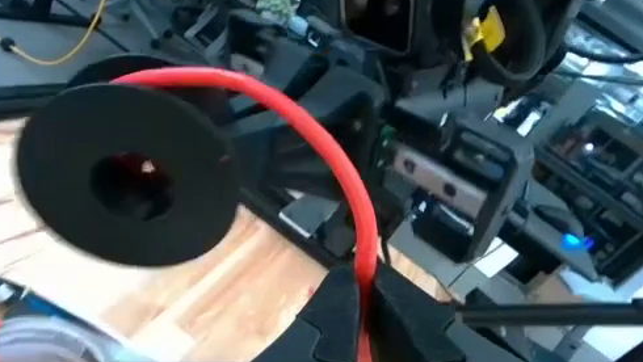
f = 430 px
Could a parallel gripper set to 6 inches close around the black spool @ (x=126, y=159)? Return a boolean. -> true
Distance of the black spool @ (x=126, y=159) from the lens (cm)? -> 13
